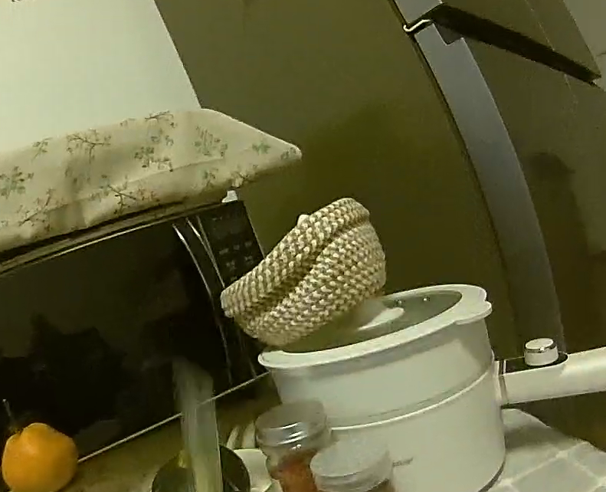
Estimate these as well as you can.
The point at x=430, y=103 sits 60 centimetres from the camera.
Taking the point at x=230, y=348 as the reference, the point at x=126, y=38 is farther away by 40 centimetres.
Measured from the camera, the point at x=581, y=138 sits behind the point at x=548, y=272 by 23 centimetres.
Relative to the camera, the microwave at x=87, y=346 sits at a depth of 50 centimetres.
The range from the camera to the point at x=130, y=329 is 53 centimetres.
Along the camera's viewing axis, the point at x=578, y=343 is 55 centimetres out.
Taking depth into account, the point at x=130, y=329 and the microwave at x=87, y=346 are 6 centimetres apart.
